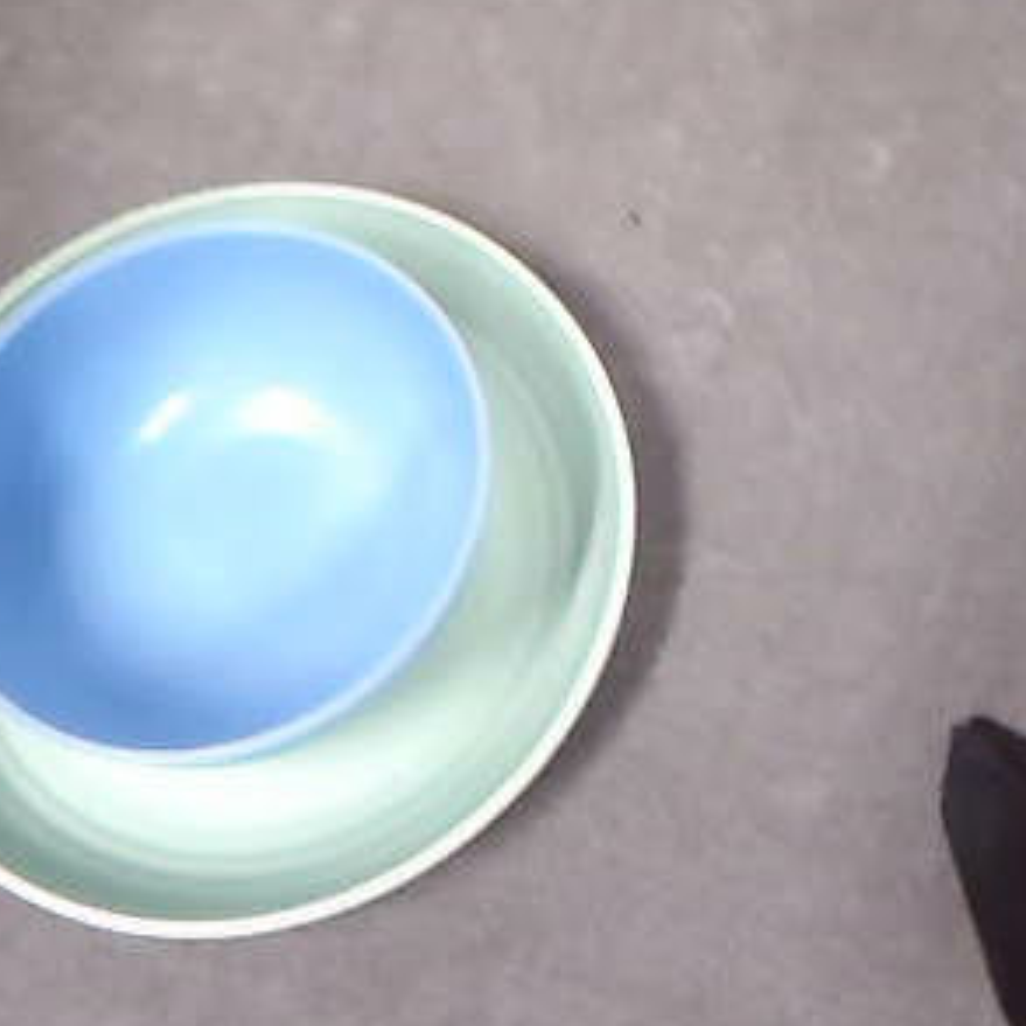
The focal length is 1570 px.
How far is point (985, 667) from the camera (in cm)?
36.5
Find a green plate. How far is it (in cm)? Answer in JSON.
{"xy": [316, 828], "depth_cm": 37.5}
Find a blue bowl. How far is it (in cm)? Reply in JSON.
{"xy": [201, 495], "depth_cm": 42.4}
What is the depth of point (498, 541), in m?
0.404
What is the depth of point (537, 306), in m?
0.404
